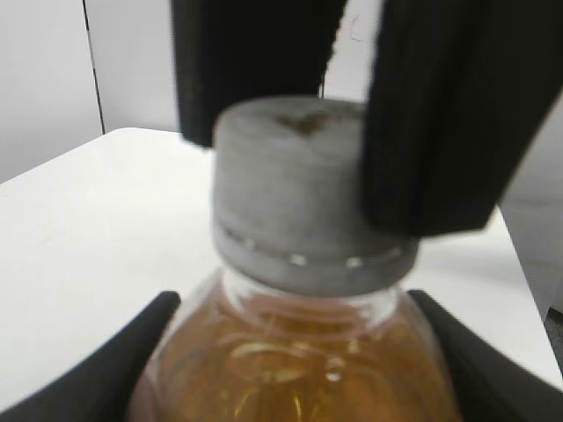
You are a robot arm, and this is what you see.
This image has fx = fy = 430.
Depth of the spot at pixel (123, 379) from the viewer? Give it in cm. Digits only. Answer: 8.0
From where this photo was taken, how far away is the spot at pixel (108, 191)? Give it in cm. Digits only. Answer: 41.7
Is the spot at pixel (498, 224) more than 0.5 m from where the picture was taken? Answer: nope
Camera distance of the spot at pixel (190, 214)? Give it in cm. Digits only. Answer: 38.3
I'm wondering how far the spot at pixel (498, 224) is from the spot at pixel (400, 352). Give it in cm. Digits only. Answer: 31.6
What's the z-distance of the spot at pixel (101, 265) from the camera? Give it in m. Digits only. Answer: 0.318
